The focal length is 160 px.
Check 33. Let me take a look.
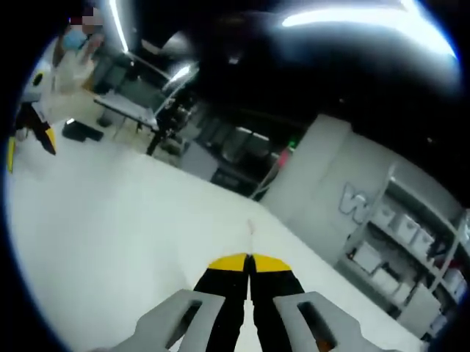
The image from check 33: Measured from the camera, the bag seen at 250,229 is 57 centimetres away.
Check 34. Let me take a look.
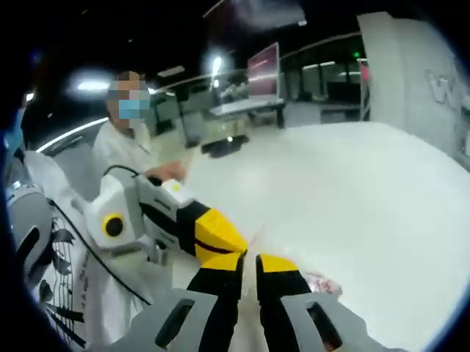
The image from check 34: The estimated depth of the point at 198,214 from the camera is 13 centimetres.
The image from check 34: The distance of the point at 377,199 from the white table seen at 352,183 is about 7 centimetres.
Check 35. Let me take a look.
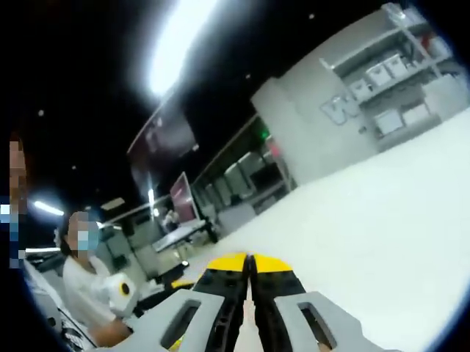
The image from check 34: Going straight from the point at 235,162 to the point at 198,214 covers 33 centimetres.
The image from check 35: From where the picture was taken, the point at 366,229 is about 24 centimetres away.
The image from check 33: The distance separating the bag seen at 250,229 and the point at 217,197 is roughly 22 centimetres.
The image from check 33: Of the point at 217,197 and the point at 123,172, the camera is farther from the point at 217,197.
